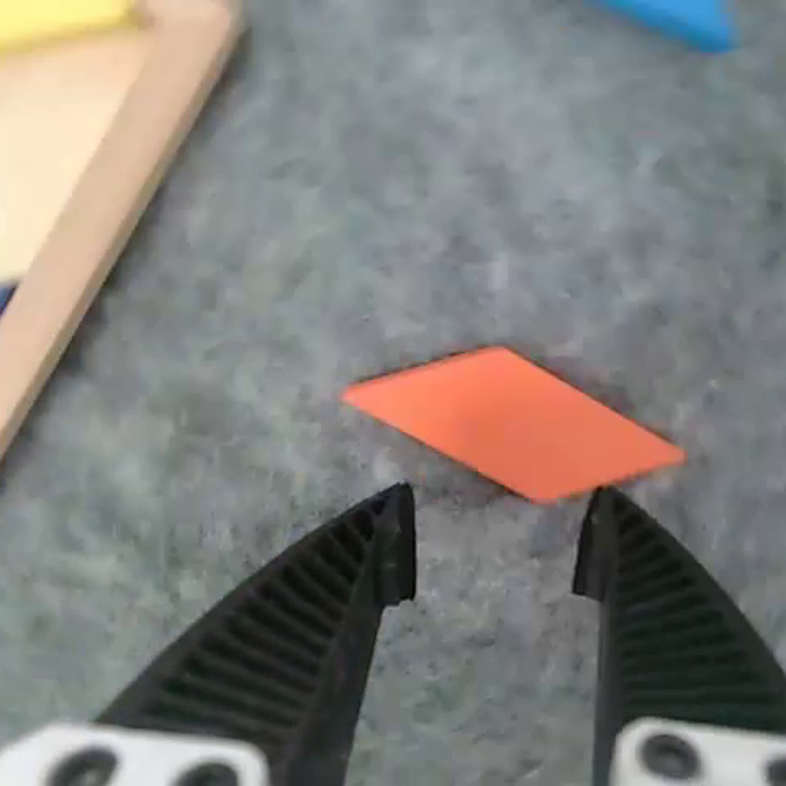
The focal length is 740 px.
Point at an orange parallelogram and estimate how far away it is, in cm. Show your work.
Location: (487, 408)
Endpoints: (487, 475), (544, 370)
Apparent size = sqrt((544 - 487)^2 + (475 - 370)^2) = 119 px
Real size ≈ 2.5 cm
Depth = focal length * real size / apparent size = 740 * 2.5 / 119 = 15.5 cm
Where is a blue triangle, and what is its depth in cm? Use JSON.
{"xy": [711, 36], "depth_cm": 15.2}
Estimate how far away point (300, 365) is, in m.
0.155
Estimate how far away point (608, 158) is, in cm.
15.9
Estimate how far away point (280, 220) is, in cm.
15.0
